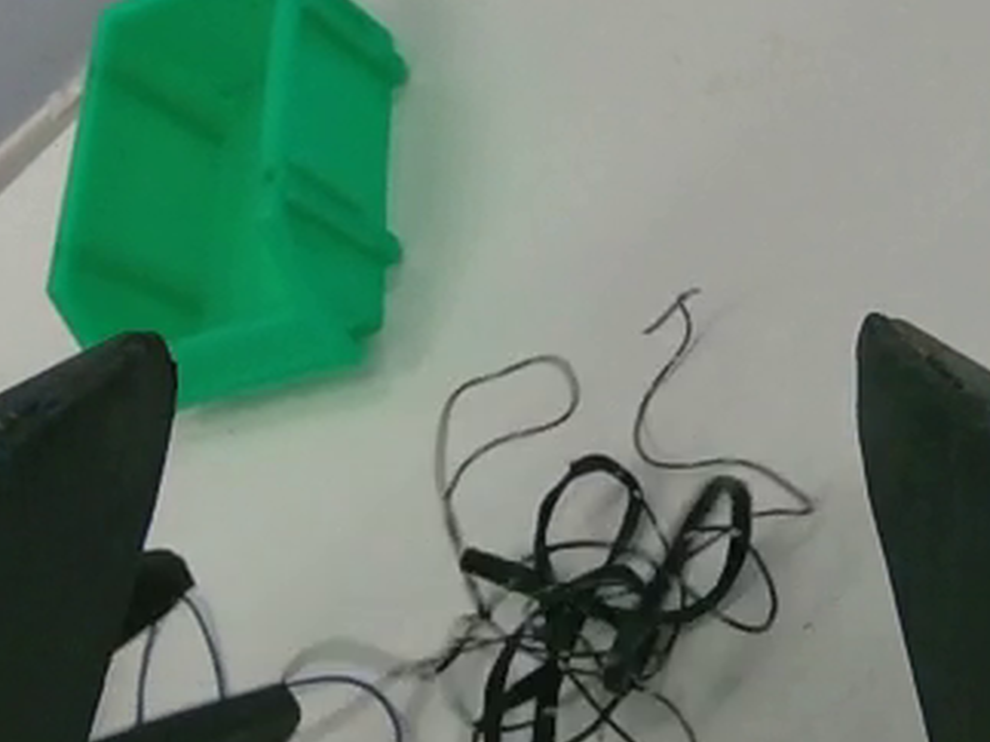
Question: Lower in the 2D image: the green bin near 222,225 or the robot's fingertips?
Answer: The robot's fingertips

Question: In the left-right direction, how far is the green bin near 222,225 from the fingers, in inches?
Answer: Left by 5.7 inches

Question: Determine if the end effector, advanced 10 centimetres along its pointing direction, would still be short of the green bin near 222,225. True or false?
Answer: True

